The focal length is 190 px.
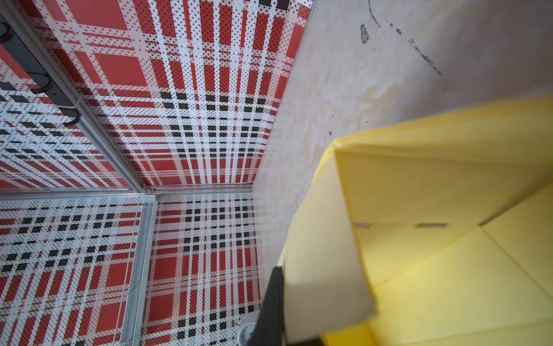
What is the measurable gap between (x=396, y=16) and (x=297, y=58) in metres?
0.230

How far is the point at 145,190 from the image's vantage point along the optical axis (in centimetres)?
77.7

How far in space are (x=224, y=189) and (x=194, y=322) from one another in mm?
471

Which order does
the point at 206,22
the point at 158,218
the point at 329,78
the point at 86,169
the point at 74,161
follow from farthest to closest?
the point at 158,218 > the point at 86,169 > the point at 74,161 > the point at 206,22 > the point at 329,78

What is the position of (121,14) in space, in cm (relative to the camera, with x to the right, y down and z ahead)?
(-26.9, -24.5, 32.8)

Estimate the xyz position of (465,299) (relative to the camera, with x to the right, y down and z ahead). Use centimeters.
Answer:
(10.5, 7.0, 11.0)

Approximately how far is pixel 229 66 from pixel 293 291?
470 millimetres

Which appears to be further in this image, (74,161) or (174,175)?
(174,175)

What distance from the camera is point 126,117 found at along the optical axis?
1.643 feet

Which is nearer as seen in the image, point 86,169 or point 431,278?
point 431,278

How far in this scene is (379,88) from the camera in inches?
7.13

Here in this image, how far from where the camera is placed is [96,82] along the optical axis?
410 millimetres

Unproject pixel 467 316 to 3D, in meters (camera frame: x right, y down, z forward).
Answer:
(0.105, 0.078, 0.109)

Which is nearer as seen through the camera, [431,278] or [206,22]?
[431,278]

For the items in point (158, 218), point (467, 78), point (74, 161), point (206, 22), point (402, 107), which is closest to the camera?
point (467, 78)

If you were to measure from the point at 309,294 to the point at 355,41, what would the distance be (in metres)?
0.237

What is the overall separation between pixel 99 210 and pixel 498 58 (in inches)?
41.52

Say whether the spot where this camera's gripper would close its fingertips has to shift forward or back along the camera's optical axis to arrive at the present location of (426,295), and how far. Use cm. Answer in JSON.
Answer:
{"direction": "forward", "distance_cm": 3.6}

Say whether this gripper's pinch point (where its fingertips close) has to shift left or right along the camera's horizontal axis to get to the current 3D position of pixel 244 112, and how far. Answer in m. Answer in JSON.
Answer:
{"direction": "left", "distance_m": 0.104}

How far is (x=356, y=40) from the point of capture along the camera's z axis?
0.211 meters

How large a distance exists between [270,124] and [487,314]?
1.909 ft

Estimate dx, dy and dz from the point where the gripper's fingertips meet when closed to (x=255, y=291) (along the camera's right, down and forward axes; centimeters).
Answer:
(-9.9, 40.2, 67.1)

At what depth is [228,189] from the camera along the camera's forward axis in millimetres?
902

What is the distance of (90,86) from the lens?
1.361 feet

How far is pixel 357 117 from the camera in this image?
0.209 m

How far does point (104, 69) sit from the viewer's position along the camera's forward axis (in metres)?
0.392

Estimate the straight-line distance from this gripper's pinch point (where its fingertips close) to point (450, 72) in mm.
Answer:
158
